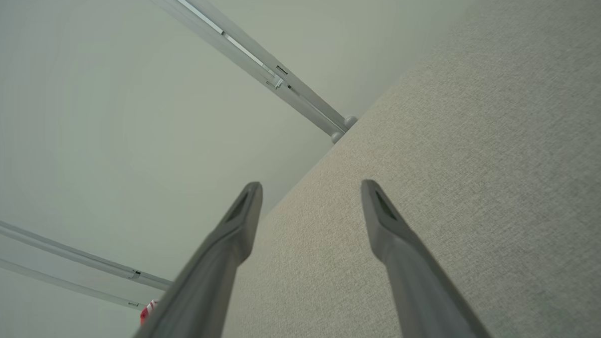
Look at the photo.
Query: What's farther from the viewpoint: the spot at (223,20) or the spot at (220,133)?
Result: I think the spot at (220,133).
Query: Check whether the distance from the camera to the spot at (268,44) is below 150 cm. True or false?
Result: True.
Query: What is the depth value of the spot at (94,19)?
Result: Approximately 56.3 cm.
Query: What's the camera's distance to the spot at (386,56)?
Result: I'd estimate 65.1 cm.
